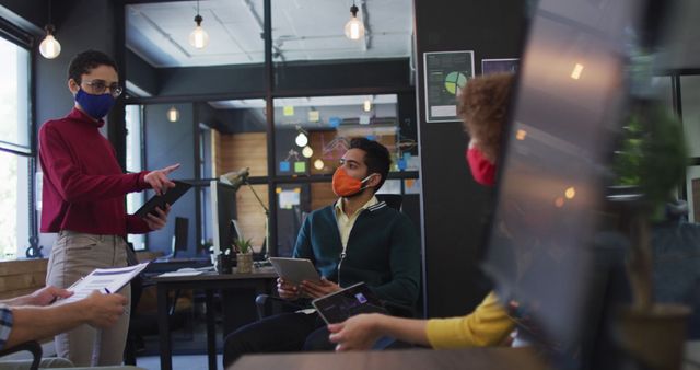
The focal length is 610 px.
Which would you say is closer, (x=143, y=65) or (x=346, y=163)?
(x=346, y=163)

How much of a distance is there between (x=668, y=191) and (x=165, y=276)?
2694 mm

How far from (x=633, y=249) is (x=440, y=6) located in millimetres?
3823

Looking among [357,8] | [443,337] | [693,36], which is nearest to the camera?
[693,36]

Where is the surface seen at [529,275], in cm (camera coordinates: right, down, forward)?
(21, 10, 71)

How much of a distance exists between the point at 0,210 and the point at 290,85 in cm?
229

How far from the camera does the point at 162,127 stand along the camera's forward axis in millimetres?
5520

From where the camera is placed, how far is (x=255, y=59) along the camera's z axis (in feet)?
18.2

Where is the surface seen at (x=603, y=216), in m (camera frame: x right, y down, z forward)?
(0.22, 0.03, 0.53)

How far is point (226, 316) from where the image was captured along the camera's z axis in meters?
3.39

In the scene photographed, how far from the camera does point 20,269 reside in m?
3.66

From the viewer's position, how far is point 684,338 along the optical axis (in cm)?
52

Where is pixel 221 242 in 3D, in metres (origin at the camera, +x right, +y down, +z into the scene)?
(-0.64, 0.28, 3.04)

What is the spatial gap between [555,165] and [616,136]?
117mm

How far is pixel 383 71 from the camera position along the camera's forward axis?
5.23m

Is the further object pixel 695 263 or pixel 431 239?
pixel 431 239

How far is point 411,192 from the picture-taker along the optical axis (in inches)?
178

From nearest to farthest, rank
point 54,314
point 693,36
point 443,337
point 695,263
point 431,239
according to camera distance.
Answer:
point 693,36 < point 695,263 < point 443,337 < point 54,314 < point 431,239

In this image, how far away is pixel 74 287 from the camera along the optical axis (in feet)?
6.04

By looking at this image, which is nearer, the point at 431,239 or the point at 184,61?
the point at 431,239

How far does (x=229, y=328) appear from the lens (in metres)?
3.38

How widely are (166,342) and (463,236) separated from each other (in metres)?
1.98

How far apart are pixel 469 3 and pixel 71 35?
113 inches
